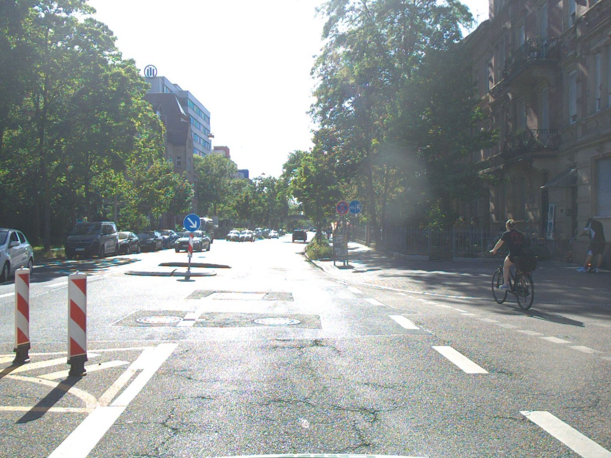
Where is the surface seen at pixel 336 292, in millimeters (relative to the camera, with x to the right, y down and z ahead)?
(770, 1513, 15516)

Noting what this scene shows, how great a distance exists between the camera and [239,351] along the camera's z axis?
25.3 ft

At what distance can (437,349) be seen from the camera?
7.93 m

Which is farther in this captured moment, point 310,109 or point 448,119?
point 310,109

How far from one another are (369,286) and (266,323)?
766 cm

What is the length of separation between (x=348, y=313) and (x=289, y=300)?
225cm

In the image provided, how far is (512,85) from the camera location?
94.1 ft

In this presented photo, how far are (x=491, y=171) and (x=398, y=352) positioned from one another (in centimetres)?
2834

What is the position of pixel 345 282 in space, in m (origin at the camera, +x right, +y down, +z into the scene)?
(1.22, 1.55, 18.87)

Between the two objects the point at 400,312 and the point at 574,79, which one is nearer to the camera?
the point at 400,312

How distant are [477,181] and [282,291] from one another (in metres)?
18.3

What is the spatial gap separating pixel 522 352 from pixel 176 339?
4596mm

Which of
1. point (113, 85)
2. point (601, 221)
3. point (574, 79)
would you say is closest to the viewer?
point (601, 221)

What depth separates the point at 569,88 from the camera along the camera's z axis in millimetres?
24709

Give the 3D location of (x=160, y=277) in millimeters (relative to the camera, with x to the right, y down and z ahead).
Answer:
(-4534, 1450, 19196)

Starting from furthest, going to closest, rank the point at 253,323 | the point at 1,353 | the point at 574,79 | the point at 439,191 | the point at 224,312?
the point at 439,191, the point at 574,79, the point at 224,312, the point at 253,323, the point at 1,353

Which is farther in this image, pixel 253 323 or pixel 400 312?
pixel 400 312

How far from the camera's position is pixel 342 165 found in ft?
144

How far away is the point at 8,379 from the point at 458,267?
18.1 meters

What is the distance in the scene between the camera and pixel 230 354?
7.57 metres

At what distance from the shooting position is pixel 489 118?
35312 millimetres

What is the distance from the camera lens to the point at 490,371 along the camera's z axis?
6.82 meters

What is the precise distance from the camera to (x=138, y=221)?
6224cm
